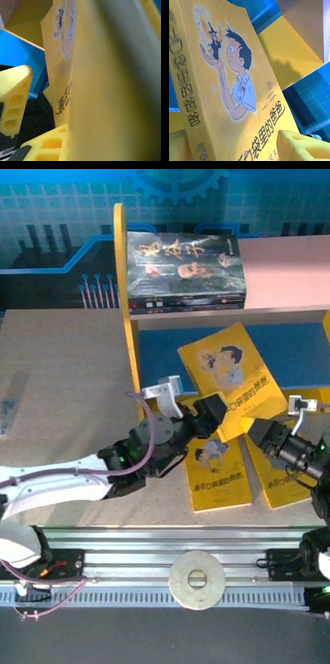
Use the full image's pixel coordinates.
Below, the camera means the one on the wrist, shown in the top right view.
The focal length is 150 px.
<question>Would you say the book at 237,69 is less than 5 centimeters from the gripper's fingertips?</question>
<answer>No.</answer>
